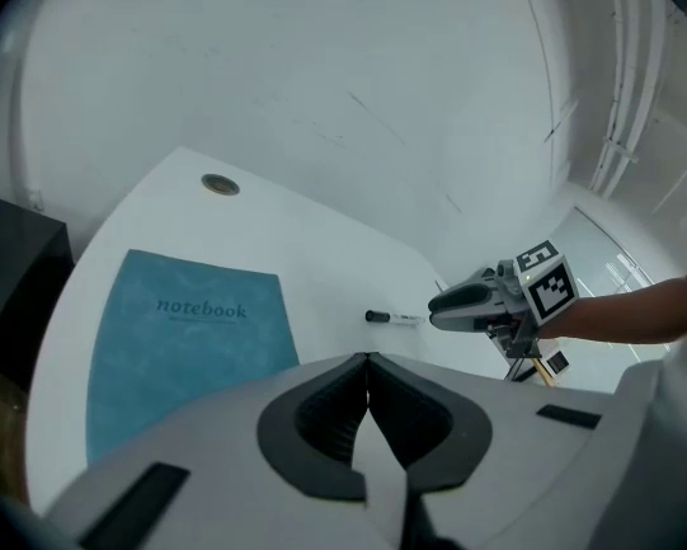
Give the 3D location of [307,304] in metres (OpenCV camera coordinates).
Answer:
(-0.042, 0.034, 0.225)

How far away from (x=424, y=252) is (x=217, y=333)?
1.28 m

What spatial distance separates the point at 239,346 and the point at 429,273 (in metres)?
0.65

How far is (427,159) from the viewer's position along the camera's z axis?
70.4cm

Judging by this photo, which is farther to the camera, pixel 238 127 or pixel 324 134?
pixel 324 134

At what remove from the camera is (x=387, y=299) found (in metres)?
0.34

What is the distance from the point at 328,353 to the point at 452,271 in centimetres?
175.5

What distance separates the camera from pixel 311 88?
40.8 centimetres

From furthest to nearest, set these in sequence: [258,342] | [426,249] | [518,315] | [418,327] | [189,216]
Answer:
1. [426,249]
2. [418,327]
3. [189,216]
4. [518,315]
5. [258,342]

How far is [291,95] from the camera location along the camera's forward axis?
0.41m

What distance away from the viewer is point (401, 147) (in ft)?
2.09

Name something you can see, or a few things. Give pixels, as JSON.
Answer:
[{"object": "notebook", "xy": [188, 327]}]

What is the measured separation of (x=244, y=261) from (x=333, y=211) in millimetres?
339

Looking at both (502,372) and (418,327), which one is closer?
(418,327)

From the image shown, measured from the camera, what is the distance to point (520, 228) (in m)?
1.60

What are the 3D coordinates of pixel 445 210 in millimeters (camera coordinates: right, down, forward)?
(592, -378, 988)

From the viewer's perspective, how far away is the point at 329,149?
56.9cm

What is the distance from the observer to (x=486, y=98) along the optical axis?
1.691 ft
